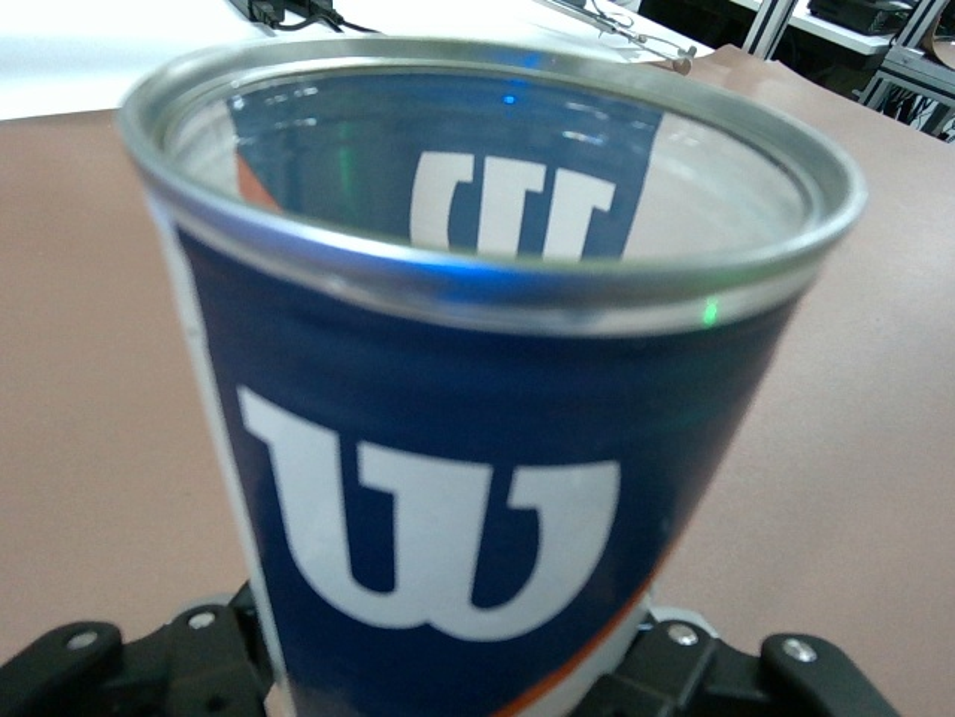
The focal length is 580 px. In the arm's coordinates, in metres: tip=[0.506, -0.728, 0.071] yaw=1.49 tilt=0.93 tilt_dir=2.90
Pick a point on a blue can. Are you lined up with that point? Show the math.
Blue can: pixel (488, 283)
Where the gripper would land if lowered vertically: (417, 676)
Gap right in the image: about -0.011 m (measured in the arm's xy plane; from this camera angle, the point appears right of the landing spot)
Gap up in the image: about -0.024 m (measured in the arm's xy plane; from this camera angle, the point appears above the landing spot)
Image right, in the arm's axes = (cos(yaw), sin(yaw)) = (cos(1.49), sin(1.49)) = (0.081, 0.997)
Image up, in the arm's axes = (-sin(yaw), cos(yaw)) = (-0.997, 0.081)
Move = gap right * image right + gap up * image up = -0.011 * (0.081, 0.997) + (-0.024) * (-0.997, 0.081) = (0.023, -0.013) m
Goal = tip + move = (0.506, -0.728) + (0.023, -0.013) = (0.529, -0.741) m
Distance to move = sqrt(0.023^2 + (-0.013)^2) = 0.026 m
Lined up (within 0.02 m)? 0.026 >= 0.02, so no
